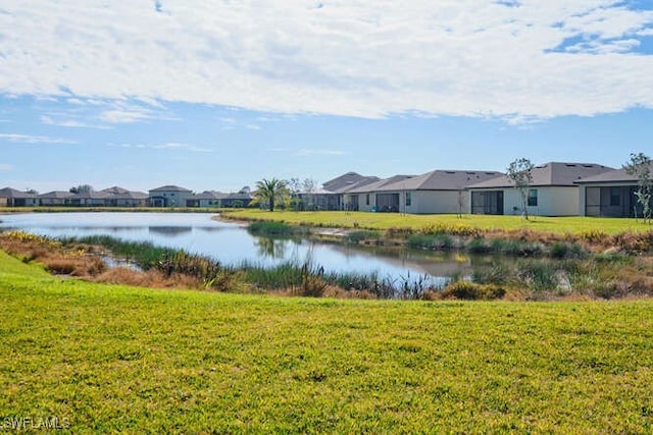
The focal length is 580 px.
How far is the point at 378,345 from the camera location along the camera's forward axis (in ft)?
20.8

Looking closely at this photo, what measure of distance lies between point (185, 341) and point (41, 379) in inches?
61.7

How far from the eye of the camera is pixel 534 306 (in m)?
8.79

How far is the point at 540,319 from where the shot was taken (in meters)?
7.57

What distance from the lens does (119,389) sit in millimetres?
5066

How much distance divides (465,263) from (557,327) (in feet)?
46.7

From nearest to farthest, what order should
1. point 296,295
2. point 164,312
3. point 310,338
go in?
1. point 310,338
2. point 164,312
3. point 296,295

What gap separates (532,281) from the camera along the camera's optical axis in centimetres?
1430

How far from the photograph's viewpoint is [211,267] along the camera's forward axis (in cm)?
1483

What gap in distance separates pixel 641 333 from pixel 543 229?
21261mm

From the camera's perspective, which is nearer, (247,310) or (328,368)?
(328,368)

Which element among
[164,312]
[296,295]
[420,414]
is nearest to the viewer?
[420,414]

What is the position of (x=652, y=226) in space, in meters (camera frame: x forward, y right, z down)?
(25.91, 14.67, 0.41)

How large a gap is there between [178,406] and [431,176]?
49908mm

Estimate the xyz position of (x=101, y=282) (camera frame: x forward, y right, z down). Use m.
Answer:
(12.48, -4.88, 1.42)

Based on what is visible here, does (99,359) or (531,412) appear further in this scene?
(99,359)

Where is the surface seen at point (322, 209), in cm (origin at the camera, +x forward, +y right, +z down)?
(7450, -46, -106)

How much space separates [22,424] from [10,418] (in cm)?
16

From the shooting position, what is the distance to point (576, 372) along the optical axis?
18.5 feet

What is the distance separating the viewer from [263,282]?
14148mm

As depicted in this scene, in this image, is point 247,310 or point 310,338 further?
point 247,310

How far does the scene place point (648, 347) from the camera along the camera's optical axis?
6.36 m

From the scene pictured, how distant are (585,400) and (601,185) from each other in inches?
1401
